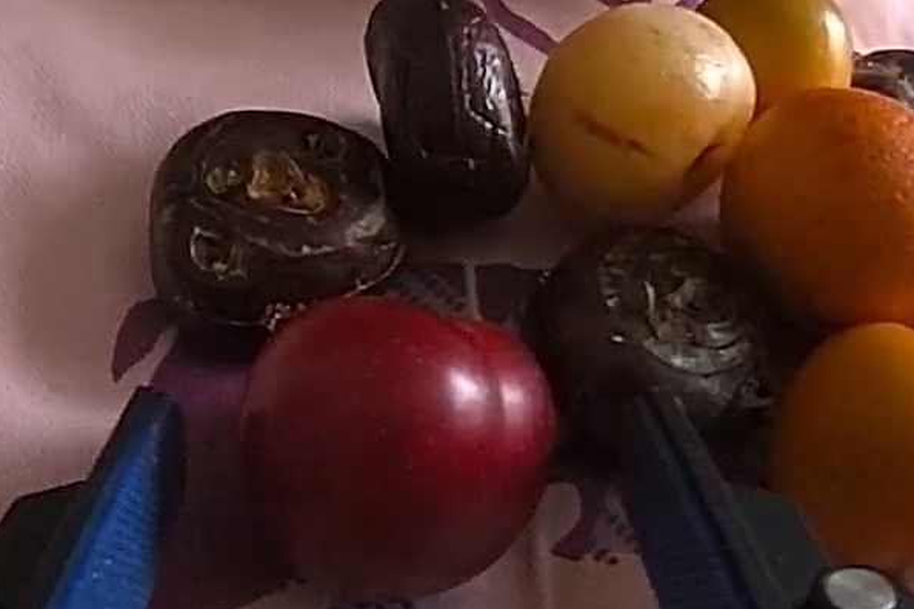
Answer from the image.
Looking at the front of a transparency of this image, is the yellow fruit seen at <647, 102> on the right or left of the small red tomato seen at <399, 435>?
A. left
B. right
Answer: B
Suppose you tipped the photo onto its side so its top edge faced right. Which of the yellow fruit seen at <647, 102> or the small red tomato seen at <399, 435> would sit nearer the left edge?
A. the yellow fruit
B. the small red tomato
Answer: B
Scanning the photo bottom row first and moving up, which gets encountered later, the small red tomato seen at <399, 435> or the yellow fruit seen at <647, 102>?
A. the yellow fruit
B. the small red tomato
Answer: A
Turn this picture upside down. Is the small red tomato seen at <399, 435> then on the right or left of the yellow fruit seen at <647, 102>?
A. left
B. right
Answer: B
